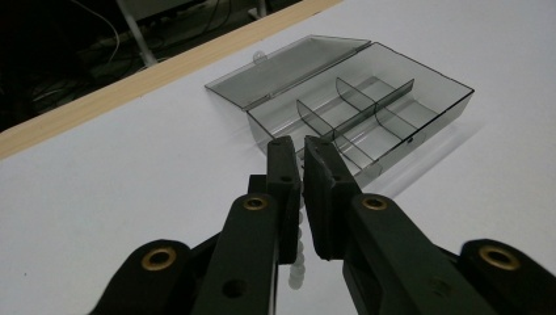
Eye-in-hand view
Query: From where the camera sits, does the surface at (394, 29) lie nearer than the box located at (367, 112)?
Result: no
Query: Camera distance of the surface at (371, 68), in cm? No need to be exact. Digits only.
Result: 36
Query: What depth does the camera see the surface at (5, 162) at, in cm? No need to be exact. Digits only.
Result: 33
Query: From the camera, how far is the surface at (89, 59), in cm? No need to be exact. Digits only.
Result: 174
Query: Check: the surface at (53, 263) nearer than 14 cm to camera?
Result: no
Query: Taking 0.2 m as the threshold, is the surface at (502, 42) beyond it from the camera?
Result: yes
